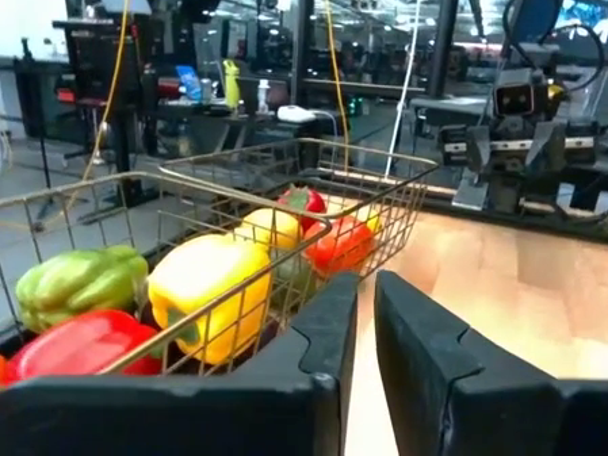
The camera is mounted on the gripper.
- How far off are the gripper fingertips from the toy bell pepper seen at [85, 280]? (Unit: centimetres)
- 25.9 cm
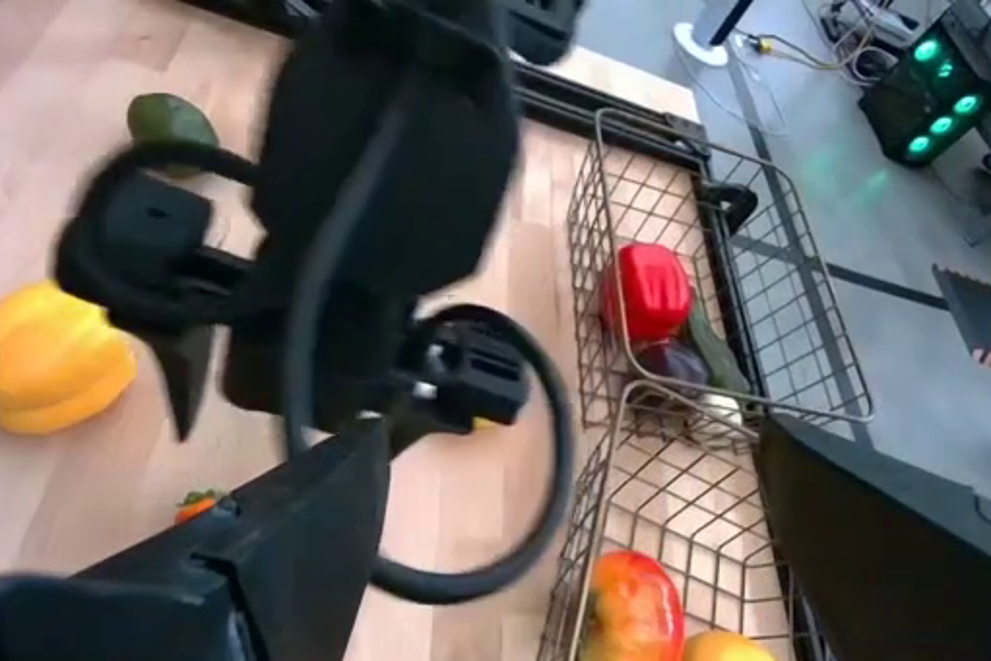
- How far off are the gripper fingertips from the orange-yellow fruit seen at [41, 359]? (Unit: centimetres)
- 34.0 cm
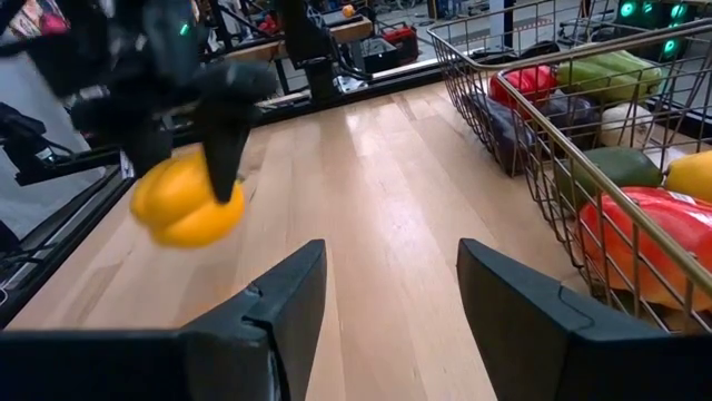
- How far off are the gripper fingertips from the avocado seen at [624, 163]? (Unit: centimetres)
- 26.7 cm
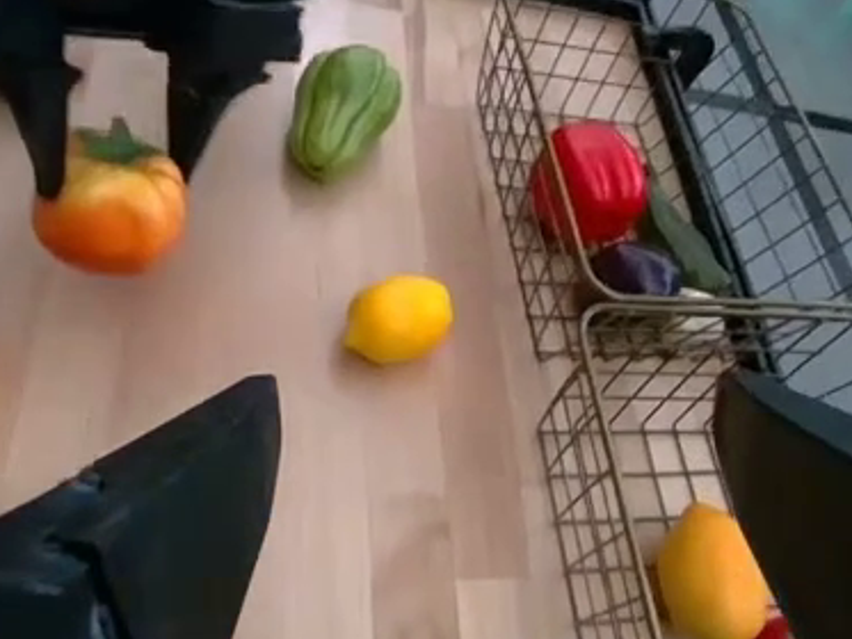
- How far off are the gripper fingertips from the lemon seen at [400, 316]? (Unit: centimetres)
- 33.0 cm
